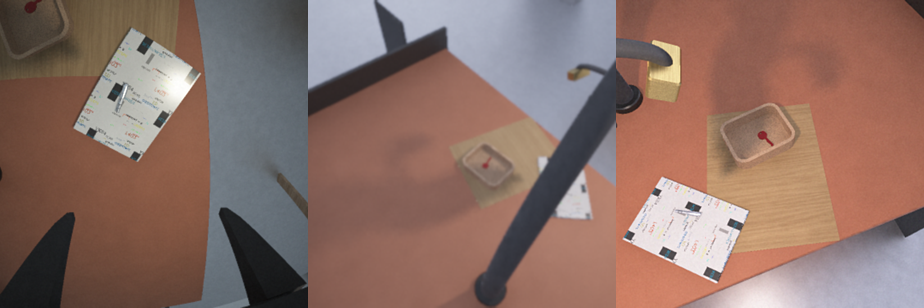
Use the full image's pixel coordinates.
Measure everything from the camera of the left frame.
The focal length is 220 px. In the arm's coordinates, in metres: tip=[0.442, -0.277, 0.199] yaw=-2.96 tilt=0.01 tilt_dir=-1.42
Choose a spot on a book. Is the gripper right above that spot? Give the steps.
Book: at (143, 99)
Where the gripper would land: (134, 98)
Gap right in the image ≈ 0.016 m
Gap up in the image ≈ -0.002 m
Image right, in the arm's axes = (cos(yaw), sin(yaw)) = (cos(-2.96), sin(-2.96)) = (-0.984, -0.181)
Image up, in the arm's axes = (-sin(yaw), cos(yaw)) = (0.181, -0.984)
Move = gap right × image right + gap up × image up = 0.016 × (-0.984, -0.181) + (-0.002) × (0.181, -0.984) = (-0.016, -0.001) m
Goal = tip + move = (0.442, -0.277) + (-0.016, -0.001) = (0.426, -0.278) m
Distance to move = √((-0.016)² + (-0.001)²) = 0.016 m
Lined up (within 0.02 m)? 0.016 < 0.02, so yes
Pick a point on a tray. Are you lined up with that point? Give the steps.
Tray: at (32, 26)
Where the gripper would land: (134, 98)
Gap right in the image ≈ -0.193 m
Gap up in the image ≈ 0.152 m
Image right, in the arm's axes = (cos(yaw), sin(yaw)) = (cos(-2.96), sin(-2.96)) = (-0.984, -0.181)
Image up, in the arm's axes = (-sin(yaw), cos(yaw)) = (0.181, -0.984)
Move = gap right × image right + gap up × image up = -0.193 × (-0.984, -0.181) + 0.152 × (0.181, -0.984) = (0.217, -0.115) m
Goal = tip + move = (0.442, -0.277) + (0.217, -0.115) = (0.659, -0.392) m
Distance to move = √(0.217² + (-0.115)²) = 0.246 m
Lined up (within 0.02 m)? 0.246 ≥ 0.02, so no
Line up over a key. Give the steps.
Key: at (31, 6)
Where the gripper would land: (134, 98)
Gap right in the image ≈ -0.193 m
Gap up in the image ≈ 0.192 m
Image right, in the arm's axes = (cos(yaw), sin(yaw)) = (cos(-2.96), sin(-2.96)) = (-0.984, -0.181)
Image up, in the arm's axes = (-sin(yaw), cos(yaw)) = (0.181, -0.984)
Move = gap right × image right + gap up × image up = -0.193 × (-0.984, -0.181) + 0.192 × (0.181, -0.984) = (0.225, -0.154) m
Goal = tip + move = (0.442, -0.277) + (0.225, -0.154) = (0.667, -0.431) m
Distance to move = √(0.225² + (-0.154)²) = 0.273 m
Lined up before the move (within 0.02 m)? 0.273 ≥ 0.02, so no
